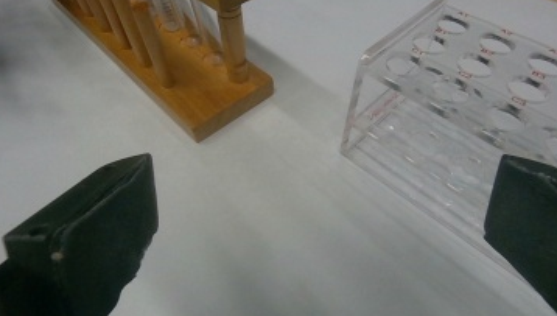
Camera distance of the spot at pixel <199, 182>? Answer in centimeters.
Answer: 20.0 centimeters
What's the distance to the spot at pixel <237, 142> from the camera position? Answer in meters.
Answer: 0.218 meters
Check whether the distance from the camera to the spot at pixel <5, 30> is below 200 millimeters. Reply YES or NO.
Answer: NO
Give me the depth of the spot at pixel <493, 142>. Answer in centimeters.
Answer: 13.1 centimeters
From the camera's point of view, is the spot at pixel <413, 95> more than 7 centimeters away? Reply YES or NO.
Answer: YES
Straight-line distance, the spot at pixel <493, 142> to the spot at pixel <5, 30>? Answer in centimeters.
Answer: 37.8 centimeters
